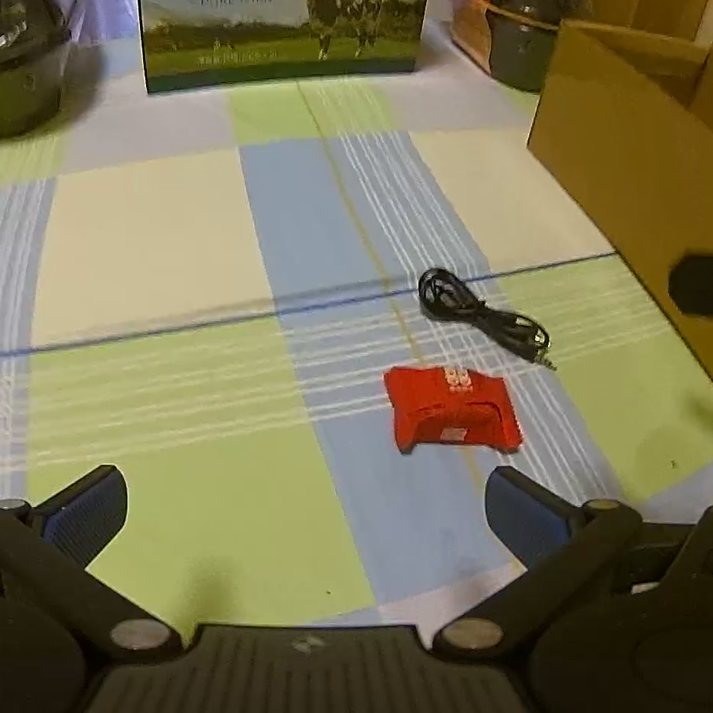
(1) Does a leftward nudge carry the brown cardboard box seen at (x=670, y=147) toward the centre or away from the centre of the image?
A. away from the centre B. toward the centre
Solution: B. toward the centre
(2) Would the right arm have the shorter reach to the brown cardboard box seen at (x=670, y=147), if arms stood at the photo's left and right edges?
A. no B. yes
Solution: B. yes
